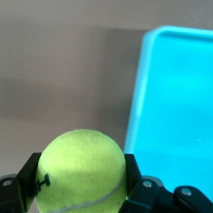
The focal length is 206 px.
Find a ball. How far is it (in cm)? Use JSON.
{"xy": [81, 169], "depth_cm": 11.5}
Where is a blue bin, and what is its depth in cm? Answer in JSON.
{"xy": [198, 119], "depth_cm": 31.7}
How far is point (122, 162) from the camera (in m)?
0.130
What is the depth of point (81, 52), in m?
0.289
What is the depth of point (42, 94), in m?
0.314
